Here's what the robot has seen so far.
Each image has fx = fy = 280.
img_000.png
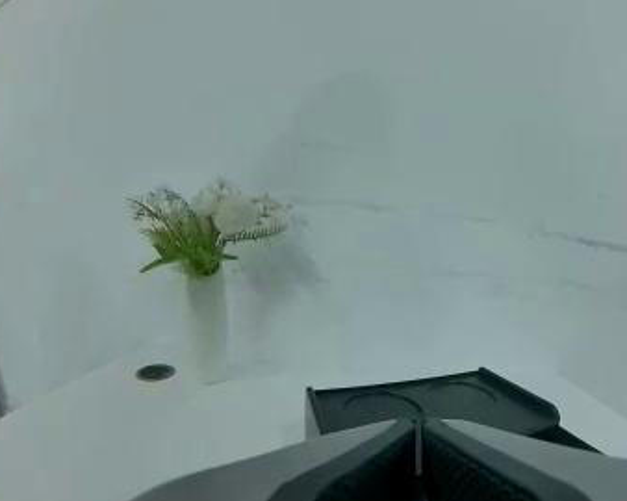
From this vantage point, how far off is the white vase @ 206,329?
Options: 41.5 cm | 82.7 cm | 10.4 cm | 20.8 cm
41.5 cm

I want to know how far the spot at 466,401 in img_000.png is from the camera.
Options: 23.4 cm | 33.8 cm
23.4 cm

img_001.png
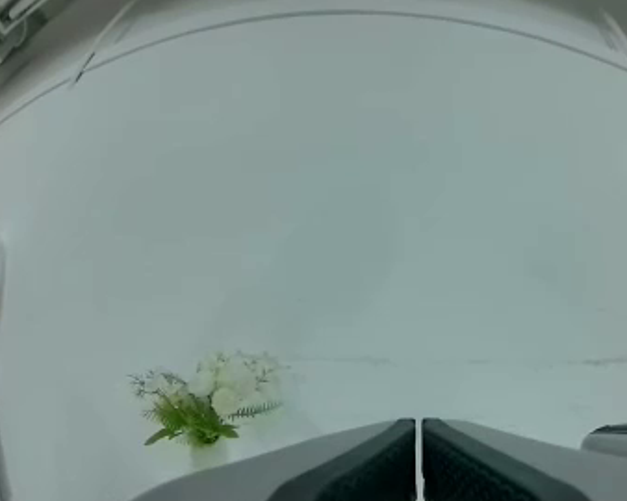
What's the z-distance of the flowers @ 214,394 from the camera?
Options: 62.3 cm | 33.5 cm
33.5 cm

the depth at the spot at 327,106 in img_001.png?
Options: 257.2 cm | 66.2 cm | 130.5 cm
66.2 cm

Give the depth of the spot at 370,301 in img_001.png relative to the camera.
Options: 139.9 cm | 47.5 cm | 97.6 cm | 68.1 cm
47.5 cm

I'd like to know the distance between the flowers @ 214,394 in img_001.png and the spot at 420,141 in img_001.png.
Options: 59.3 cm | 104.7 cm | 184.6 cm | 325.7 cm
59.3 cm

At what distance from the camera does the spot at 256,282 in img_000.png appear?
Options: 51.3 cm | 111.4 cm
51.3 cm

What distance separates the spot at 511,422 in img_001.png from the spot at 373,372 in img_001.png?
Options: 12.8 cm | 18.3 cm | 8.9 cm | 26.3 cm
26.3 cm

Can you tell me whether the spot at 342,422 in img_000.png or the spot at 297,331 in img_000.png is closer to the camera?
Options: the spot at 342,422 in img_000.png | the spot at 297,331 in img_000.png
the spot at 342,422 in img_000.png

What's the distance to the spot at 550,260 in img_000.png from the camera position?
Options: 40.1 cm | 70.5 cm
40.1 cm

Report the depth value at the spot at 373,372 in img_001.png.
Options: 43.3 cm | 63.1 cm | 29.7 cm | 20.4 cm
43.3 cm

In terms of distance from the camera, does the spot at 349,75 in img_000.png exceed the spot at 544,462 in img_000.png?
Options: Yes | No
Yes

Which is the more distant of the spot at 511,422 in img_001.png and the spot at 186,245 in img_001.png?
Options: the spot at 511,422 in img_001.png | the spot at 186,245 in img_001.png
the spot at 186,245 in img_001.png

